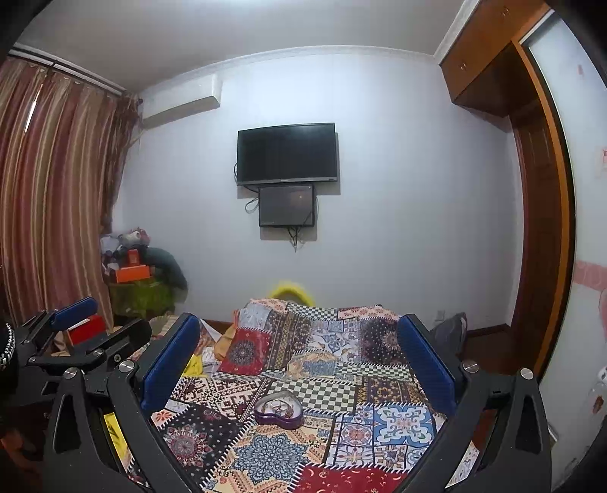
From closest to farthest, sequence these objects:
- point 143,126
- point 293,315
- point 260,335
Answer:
point 260,335 < point 293,315 < point 143,126

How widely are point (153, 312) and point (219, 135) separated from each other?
4.716 feet

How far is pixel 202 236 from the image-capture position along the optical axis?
70.80 inches

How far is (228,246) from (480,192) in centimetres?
209.5

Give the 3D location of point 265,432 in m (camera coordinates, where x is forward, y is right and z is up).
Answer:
(0.352, -0.060, -0.355)

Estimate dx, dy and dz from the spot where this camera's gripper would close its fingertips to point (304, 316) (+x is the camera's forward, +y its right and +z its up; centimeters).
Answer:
(90.6, 3.7, -25.9)

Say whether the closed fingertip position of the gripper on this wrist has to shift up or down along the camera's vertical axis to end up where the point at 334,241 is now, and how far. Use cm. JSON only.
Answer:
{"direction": "up", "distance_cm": 10.4}

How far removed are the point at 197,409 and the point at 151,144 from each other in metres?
2.297

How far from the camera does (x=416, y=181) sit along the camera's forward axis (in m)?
1.513

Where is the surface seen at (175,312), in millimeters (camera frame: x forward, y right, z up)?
(1914, -1116, -573)

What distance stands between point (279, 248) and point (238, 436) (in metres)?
1.432

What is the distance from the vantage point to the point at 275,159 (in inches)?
62.20

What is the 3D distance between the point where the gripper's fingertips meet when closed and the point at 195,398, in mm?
494

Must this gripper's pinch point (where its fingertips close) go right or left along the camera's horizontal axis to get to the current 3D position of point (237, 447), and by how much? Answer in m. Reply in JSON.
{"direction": "left", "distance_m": 0.109}

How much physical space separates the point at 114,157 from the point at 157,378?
2.527 m

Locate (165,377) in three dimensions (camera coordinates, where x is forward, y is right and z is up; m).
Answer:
(0.075, -0.053, -0.052)

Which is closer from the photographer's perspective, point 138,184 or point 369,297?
point 369,297

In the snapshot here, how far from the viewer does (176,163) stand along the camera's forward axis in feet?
5.803

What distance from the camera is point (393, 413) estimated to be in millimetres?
390

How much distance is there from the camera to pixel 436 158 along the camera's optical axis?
146.3 cm

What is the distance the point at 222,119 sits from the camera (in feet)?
5.474

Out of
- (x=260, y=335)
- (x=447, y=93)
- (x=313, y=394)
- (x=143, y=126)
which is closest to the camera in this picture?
(x=313, y=394)

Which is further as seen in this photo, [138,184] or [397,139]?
[138,184]

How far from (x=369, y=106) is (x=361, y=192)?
0.713 meters

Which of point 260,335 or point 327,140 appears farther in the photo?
point 327,140

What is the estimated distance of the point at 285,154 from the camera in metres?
1.566

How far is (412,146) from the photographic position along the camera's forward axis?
148.4 cm
